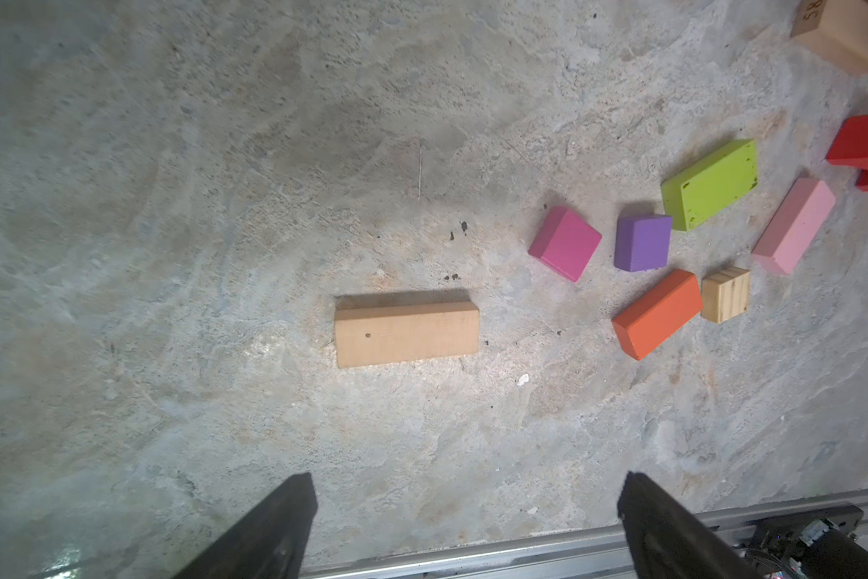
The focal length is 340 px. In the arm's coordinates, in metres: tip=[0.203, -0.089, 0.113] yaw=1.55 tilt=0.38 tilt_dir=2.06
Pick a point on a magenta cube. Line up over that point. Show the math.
Magenta cube: pixel (564, 244)
Going straight down, the gripper lands at: (406, 348)
Offset right in the image ~ 0.090 m
Offset up in the image ~ 0.048 m
Image right, in the arm's axes = (cos(yaw), sin(yaw)) = (cos(1.55), sin(1.55)) = (0.021, 1.000)
Image up, in the arm's axes = (-sin(yaw), cos(yaw)) = (-1.000, 0.021)
Move = offset right * image right + offset up * image up = 0.090 * (0.021, 1.000) + 0.048 * (-1.000, 0.021) = (-0.046, 0.091) m
Target = tip + move = (0.203, -0.089) + (-0.046, 0.091) = (0.157, 0.002) m
Length of the move = sqrt((-0.046)**2 + 0.091**2) = 0.102 m
Lined up already (within 0.02 m)? 0.102 >= 0.02, so no
